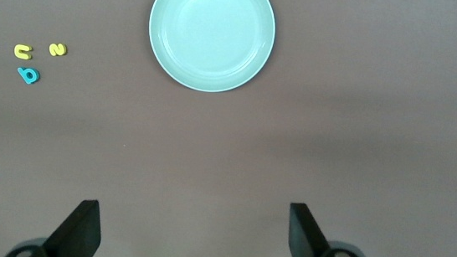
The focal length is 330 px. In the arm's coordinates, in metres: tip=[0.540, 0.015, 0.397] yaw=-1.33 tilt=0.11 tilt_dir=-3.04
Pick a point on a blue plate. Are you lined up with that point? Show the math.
Blue plate: at (212, 17)
Where the gripper would land: (213, 74)
Offset right in the picture ≈ -0.001 m
Offset up in the picture ≈ 0.095 m
Picture right, in the arm's axes = (cos(yaw), sin(yaw)) = (cos(-1.33), sin(-1.33)) = (0.238, -0.971)
Picture up, in the arm's axes = (-sin(yaw), cos(yaw)) = (0.971, 0.238)
Move = offset right · picture right + offset up · picture up = -0.001 · (0.238, -0.971) + 0.095 · (0.971, 0.238) = (0.092, 0.024) m
Target = tip + move = (0.540, 0.015) + (0.092, 0.024) = (0.632, 0.039) m
Length of the move = √(0.092² + 0.024²) = 0.095 m
Lined up (within 0.02 m)? 0.095 ≥ 0.02, so no
